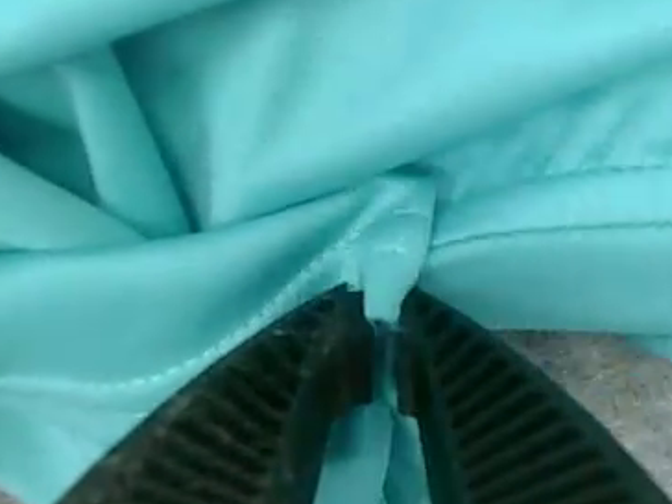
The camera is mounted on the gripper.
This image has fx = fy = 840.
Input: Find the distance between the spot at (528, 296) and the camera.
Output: 13.3cm
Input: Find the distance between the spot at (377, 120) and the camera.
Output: 12.7cm
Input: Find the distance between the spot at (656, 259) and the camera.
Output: 12.6cm
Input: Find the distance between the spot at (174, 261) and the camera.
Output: 13.2cm
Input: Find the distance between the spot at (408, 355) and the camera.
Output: 11.9cm
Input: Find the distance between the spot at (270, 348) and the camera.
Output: 11.4cm
